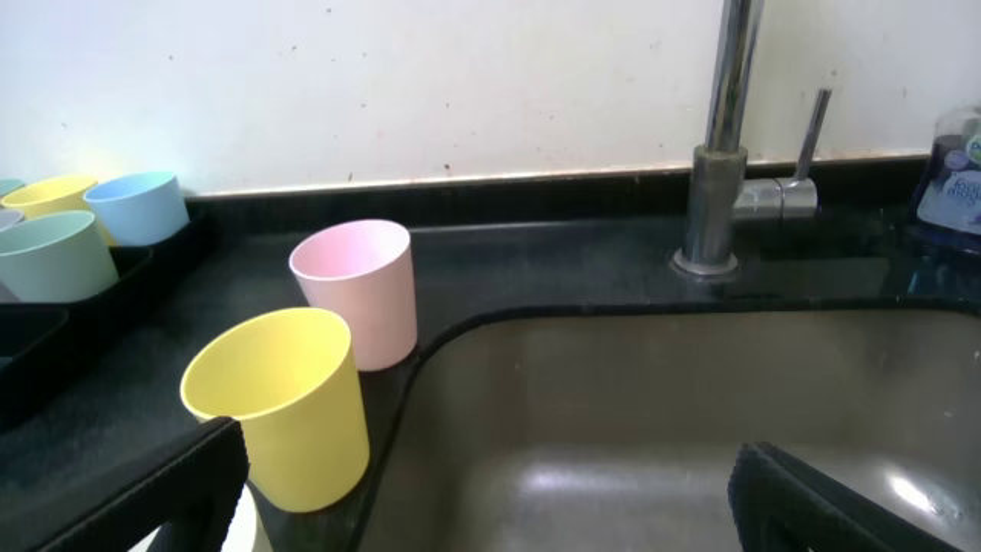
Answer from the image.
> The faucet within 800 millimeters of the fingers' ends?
yes
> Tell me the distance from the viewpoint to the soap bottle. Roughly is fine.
about 367 millimeters
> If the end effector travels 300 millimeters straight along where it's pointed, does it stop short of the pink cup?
no
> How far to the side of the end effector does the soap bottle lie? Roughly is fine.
319 millimeters to the right
